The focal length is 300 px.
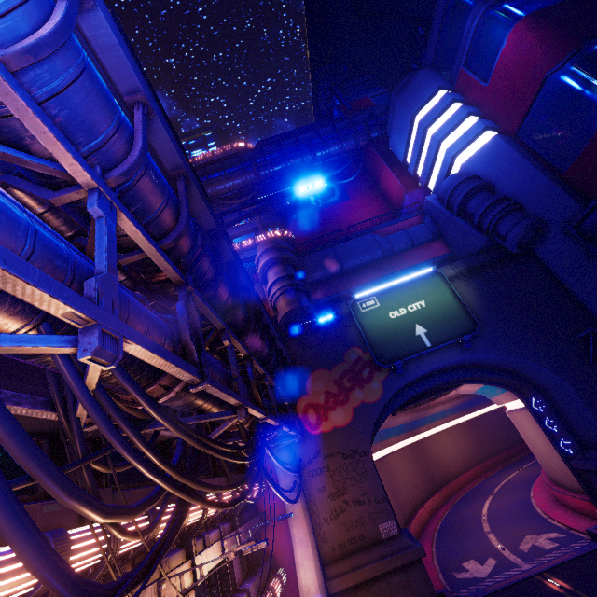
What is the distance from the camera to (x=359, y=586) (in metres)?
15.2

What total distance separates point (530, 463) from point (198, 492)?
52016 millimetres

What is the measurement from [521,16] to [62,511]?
37678mm

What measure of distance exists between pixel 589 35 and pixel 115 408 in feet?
107

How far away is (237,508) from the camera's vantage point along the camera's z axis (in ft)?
50.1

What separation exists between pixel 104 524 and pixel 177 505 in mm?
1037

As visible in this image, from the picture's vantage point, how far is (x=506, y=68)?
77.8 feet

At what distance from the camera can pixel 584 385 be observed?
18547mm

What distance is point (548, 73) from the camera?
2095 centimetres

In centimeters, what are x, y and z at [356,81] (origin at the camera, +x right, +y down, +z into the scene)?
(946, -3519, 4844)

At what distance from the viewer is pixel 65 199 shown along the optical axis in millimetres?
4332

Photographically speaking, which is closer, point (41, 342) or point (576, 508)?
point (41, 342)

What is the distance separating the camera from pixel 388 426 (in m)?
36.6

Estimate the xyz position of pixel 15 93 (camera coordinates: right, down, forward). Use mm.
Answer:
(-2877, -2081, 3033)

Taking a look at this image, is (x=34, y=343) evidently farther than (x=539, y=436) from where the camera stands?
No

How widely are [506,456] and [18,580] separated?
64.1m

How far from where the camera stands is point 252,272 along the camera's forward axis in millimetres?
28297

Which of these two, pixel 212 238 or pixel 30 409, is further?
pixel 212 238

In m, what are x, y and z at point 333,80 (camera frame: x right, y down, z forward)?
(5.43, -33.84, 46.38)

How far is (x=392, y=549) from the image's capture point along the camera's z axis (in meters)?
15.8

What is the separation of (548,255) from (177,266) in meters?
26.4

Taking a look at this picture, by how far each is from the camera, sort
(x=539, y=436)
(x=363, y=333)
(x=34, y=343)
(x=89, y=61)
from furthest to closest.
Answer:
1. (x=539, y=436)
2. (x=363, y=333)
3. (x=89, y=61)
4. (x=34, y=343)

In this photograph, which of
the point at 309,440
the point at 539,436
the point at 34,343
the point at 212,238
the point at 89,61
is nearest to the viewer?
the point at 34,343
